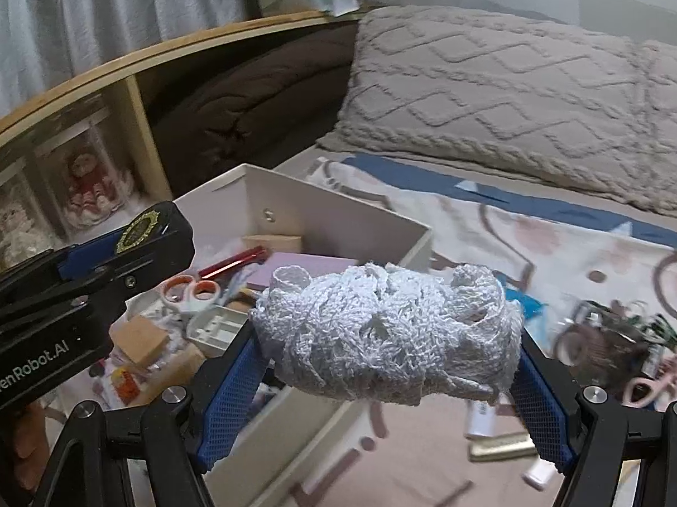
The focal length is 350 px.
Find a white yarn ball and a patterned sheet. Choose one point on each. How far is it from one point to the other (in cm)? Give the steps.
White yarn ball: at (392, 333), depth ≈ 7.9 cm
Patterned sheet: at (398, 500), depth ≈ 19.5 cm
Offset in the image plane ≈ 16.9 cm
Depth offset = 19.5 − 7.9 = 11.6 cm
Distance = √(offset in the image plane² + depth offset²) = √(16.9² + 11.6²) = 20.5 cm
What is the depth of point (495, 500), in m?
0.185
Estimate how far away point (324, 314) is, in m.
0.085
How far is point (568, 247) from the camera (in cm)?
38.4
